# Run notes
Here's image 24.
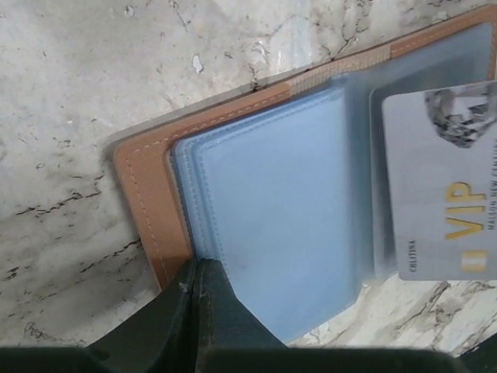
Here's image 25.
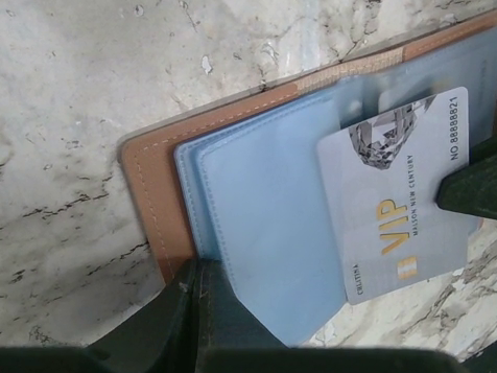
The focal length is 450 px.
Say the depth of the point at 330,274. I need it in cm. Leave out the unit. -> 18.0
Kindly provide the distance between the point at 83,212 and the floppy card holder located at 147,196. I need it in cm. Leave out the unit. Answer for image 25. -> 1.9
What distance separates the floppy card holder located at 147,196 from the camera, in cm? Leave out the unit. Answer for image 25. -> 13.2
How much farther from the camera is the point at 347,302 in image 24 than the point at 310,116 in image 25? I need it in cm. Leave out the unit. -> 4.2
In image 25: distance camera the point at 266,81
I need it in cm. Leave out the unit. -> 14.2
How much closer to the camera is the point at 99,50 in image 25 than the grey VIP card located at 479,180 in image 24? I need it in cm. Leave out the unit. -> 4.0
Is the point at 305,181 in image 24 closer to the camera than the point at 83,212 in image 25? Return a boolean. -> false
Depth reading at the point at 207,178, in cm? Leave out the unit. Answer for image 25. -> 13.5
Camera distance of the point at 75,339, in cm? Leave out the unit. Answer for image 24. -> 14.2
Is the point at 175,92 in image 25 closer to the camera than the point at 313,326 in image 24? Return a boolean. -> true
